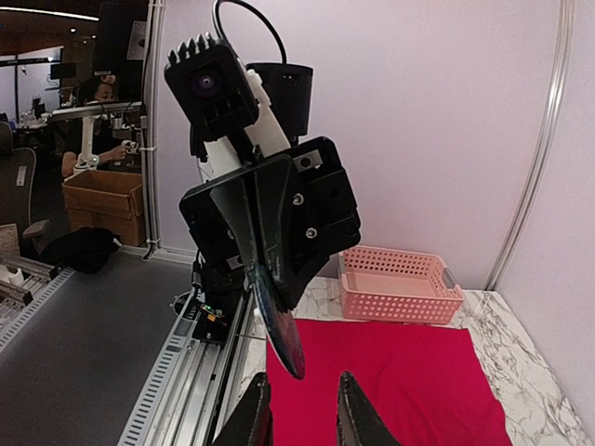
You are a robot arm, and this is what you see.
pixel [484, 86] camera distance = 641 mm
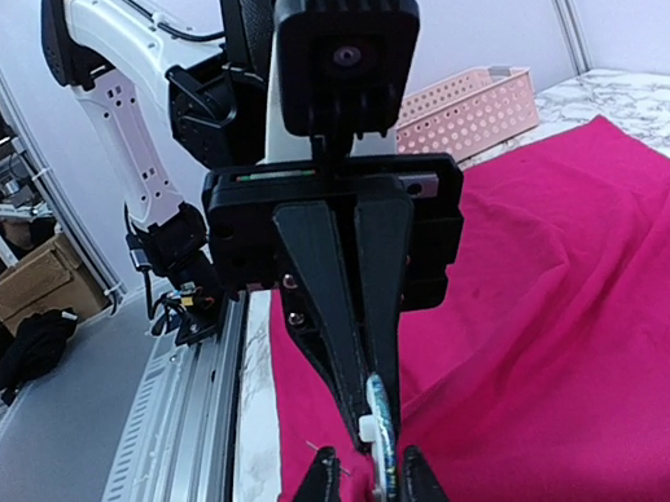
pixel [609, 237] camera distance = 298 mm
